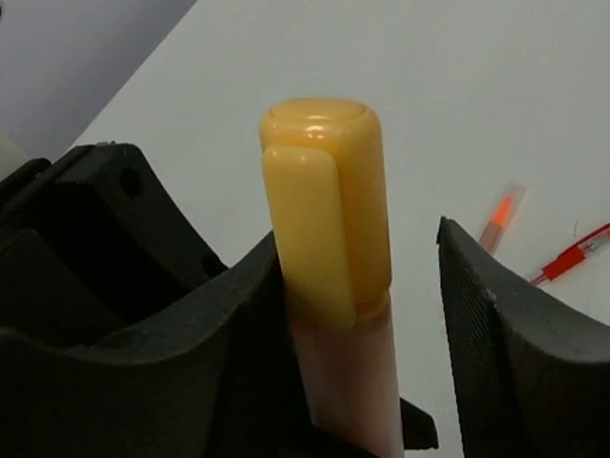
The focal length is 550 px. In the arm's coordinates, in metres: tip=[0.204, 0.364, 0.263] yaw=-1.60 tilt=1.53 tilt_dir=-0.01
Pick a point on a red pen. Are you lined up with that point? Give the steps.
Red pen: pixel (605, 235)
Spot straight below the gripper: (476, 431)
Offset right in the image ≈ 0.105 m
Offset up in the image ≈ 0.119 m
Image right, in the arm's axes = (cos(yaw), sin(yaw)) = (cos(-1.60), sin(-1.60)) = (-0.029, -1.000)
Image up, in the arm's axes = (-sin(yaw), cos(yaw)) = (1.000, -0.029)
Move = offset right × image right + offset up × image up = 0.105 × (-0.029, -1.000) + 0.119 × (1.000, -0.029) = (0.116, -0.108) m
Target = tip + move = (0.204, 0.364) + (0.116, -0.108) = (0.320, 0.256) m
Distance to move = √(0.116² + (-0.108)²) = 0.158 m
Lined up (within 0.02 m)? 0.158 ≥ 0.02, so no
